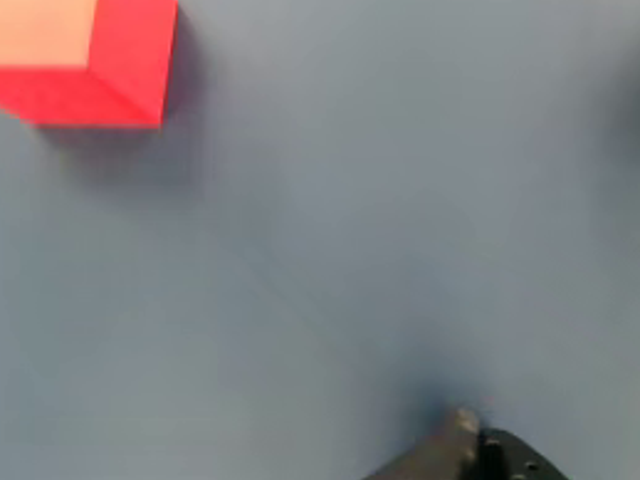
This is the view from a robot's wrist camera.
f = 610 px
From the viewpoint of this photo, the point at (90, 167) is 16.8 cm away.
The camera depth at the red cube located at (50, 16) is 13.7 cm.
The depth of the point at (75, 132) is 17.0 cm.
From the lens, the point at (441, 273) is about 15.0 cm away.
Seen from the camera, the point at (384, 189) lies at a depth of 15.4 cm.
The photo places the point at (604, 167) at a depth of 14.7 cm.
